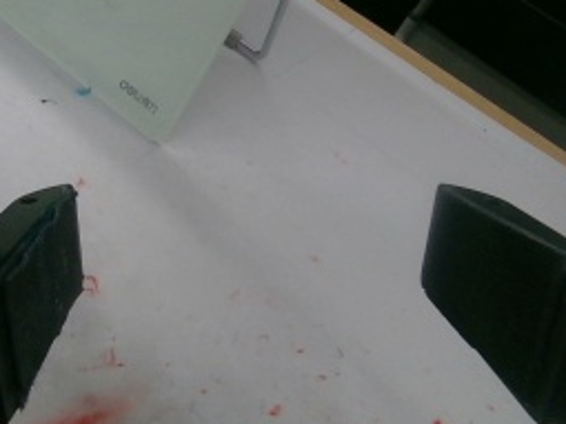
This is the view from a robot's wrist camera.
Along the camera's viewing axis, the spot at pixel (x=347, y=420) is 6.7 inches out.
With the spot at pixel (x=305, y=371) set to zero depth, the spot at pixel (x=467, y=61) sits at 49.6 inches.
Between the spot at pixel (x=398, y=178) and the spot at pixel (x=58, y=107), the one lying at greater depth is the spot at pixel (x=398, y=178).
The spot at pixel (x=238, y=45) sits 11.8 inches from the camera.
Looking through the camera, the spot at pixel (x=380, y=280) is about 8.9 inches away.
